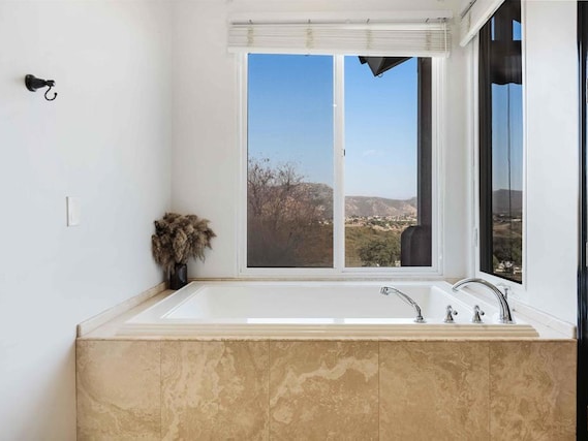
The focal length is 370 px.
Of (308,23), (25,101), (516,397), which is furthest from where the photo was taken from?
(308,23)

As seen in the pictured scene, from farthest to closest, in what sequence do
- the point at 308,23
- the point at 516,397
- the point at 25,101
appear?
the point at 308,23 → the point at 516,397 → the point at 25,101

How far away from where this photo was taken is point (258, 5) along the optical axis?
2521 millimetres

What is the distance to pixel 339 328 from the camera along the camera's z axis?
1573mm

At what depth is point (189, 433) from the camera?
154 cm

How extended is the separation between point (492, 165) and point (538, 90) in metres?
0.60

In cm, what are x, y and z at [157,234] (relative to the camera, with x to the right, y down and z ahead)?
(-84, 9, 232)

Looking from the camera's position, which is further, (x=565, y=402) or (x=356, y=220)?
(x=356, y=220)

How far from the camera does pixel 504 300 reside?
5.35 feet

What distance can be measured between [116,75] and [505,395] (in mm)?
2242

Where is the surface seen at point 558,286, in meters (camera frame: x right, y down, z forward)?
(1.14, 0.29, 1.58)

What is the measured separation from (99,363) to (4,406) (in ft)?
1.26

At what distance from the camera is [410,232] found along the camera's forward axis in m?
2.62

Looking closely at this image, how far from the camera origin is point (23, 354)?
1.25 m

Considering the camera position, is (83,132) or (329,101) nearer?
(83,132)

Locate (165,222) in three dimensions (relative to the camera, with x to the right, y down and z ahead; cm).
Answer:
(-80, 1, 235)

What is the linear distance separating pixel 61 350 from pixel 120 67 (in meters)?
1.32

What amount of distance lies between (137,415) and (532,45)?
2.42 metres

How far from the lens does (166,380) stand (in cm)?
155

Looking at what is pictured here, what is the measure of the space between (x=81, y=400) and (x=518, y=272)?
216 cm

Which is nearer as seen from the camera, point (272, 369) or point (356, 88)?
point (272, 369)

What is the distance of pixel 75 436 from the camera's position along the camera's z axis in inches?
60.9

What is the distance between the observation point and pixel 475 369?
1.50m
